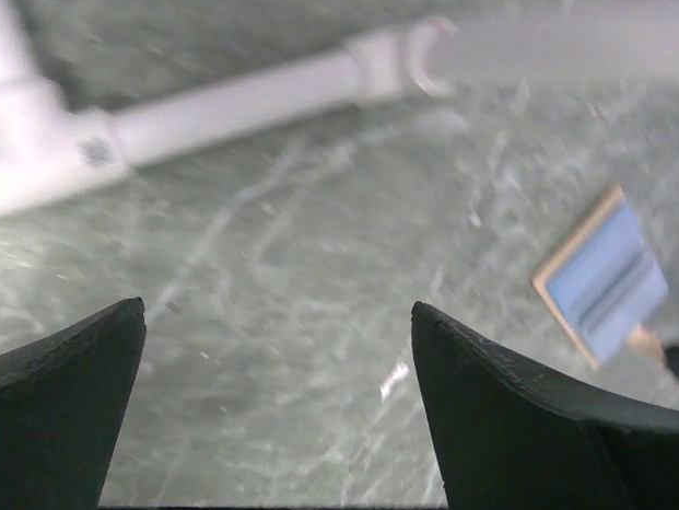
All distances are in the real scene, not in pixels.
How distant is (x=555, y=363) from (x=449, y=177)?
234 mm

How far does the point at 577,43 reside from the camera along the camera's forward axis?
163 mm

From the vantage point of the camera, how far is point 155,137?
20.7cm

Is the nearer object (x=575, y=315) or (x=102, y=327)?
(x=102, y=327)

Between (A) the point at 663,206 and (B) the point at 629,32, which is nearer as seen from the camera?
(B) the point at 629,32

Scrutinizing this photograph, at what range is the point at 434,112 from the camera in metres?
0.302

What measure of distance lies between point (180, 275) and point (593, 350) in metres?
0.399

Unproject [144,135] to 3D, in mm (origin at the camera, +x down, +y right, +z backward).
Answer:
(-54, -87, -204)

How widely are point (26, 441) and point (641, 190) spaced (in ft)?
1.541

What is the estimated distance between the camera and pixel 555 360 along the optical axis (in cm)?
45.1

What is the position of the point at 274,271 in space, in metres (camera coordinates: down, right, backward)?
(0.010, -0.040, -0.289)

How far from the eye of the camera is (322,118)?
0.270 m

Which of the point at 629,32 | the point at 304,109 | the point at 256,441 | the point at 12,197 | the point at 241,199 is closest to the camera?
the point at 629,32

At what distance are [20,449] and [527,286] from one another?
1.252ft

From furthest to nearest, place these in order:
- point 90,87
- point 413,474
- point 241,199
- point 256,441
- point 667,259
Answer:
1. point 667,259
2. point 413,474
3. point 256,441
4. point 241,199
5. point 90,87

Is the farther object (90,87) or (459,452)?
(90,87)

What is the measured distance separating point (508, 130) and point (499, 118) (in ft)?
0.043

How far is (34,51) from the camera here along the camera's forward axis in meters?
0.196

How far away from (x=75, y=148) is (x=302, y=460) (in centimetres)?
27.0

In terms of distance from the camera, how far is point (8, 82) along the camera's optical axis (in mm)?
174

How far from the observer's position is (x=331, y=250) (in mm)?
302

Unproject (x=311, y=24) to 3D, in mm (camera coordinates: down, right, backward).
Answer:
(-122, -16, -249)

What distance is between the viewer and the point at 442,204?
12.96 inches
